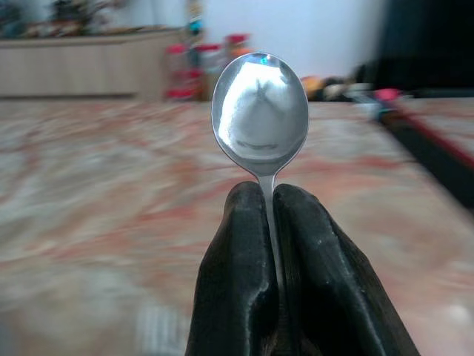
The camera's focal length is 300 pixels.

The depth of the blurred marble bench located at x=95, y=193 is 36.9 cm.
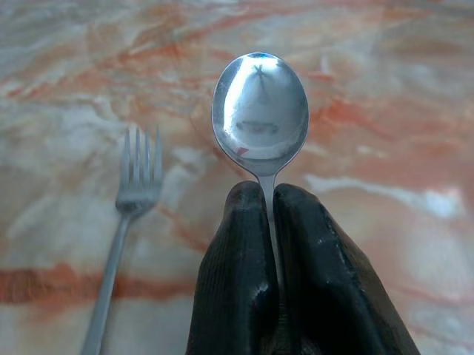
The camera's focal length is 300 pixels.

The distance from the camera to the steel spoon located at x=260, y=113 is 12.5 cm.
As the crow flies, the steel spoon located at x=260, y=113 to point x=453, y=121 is 11.1 cm.
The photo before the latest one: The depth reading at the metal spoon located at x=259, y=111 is 12.3 cm.
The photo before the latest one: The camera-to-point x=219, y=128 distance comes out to 12.2 cm.
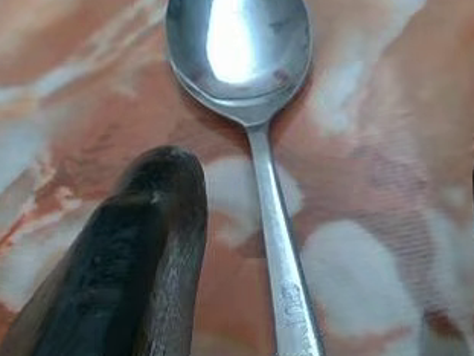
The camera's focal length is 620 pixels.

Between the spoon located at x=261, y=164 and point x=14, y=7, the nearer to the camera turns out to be the spoon located at x=261, y=164.
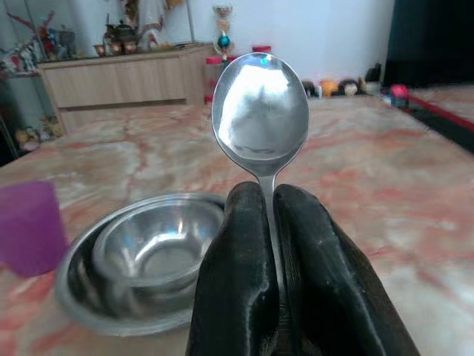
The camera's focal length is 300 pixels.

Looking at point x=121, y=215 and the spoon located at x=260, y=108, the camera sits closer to the spoon located at x=260, y=108.
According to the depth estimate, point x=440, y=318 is 20.9 cm from the camera.
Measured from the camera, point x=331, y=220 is 7.3 cm away.
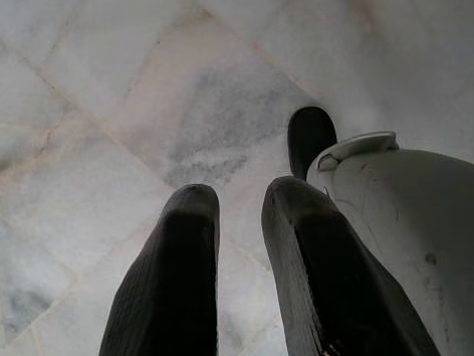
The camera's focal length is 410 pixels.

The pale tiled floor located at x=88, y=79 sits 65.5 cm from the camera.
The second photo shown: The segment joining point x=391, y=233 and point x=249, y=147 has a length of 6.6 cm.
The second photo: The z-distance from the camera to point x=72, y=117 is 19.3 cm.
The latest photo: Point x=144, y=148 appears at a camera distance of 65.4 cm.
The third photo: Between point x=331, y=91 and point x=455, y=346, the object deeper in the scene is point x=331, y=91.
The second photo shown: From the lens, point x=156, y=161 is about 15.1 cm away.
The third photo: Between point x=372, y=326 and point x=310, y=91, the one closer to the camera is point x=372, y=326.
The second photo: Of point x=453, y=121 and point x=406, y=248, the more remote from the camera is point x=453, y=121.
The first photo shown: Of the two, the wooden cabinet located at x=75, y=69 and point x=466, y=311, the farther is the wooden cabinet located at x=75, y=69.
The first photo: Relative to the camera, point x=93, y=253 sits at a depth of 26.9 cm.
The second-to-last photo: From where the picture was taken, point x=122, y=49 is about 112.5 cm away.
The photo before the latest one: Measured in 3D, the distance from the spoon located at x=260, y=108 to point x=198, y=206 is 16.2 cm.
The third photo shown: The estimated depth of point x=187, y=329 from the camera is 9.2 cm.
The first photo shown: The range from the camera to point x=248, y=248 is 6.3 cm.
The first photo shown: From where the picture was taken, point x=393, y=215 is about 30.2 cm away.
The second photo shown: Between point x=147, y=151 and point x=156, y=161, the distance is 1.1 cm.
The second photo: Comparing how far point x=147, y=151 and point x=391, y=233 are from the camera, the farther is point x=147, y=151.
